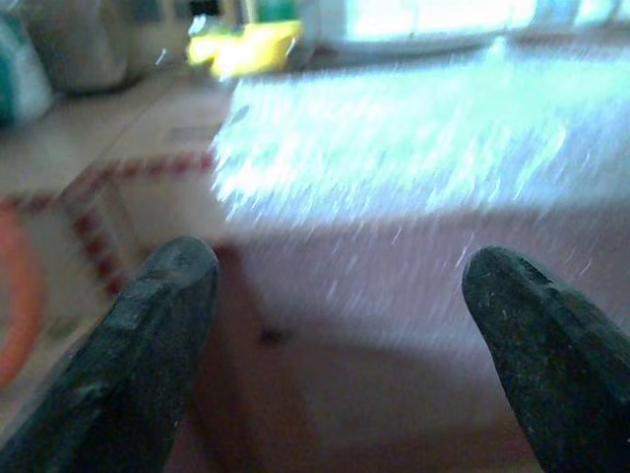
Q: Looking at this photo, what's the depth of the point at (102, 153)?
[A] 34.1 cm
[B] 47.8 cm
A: A
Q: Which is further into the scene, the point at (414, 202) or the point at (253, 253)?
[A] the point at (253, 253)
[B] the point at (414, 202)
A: A
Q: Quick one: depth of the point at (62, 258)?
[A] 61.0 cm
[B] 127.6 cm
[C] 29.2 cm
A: C
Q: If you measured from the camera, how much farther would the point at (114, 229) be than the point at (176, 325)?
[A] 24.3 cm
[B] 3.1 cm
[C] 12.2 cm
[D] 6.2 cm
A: A
